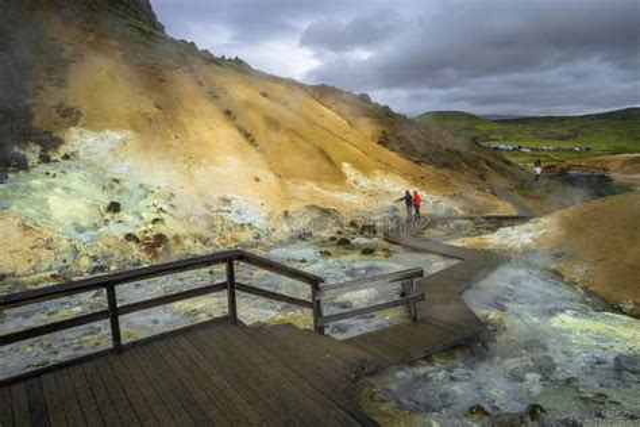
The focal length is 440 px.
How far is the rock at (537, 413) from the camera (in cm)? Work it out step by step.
Endpoints: (529, 420), (543, 407)
Real span: about 28.7 cm
Span in the image = sqrt((543 - 529)^2 + (420 - 407)^2) = 19 px
Depth = focal length * real span / span in the image = 440 * 28.7 / 19 = 664.6 cm
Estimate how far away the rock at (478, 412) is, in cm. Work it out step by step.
Endpoints: (470, 407), (491, 417)
Real span: about 35.2 cm
Span in the image = sqrt((491 - 470)^2 + (417 - 407)^2) = 23 px
Depth = focal length * real span / span in the image = 440 * 35.2 / 23 = 673.4 cm
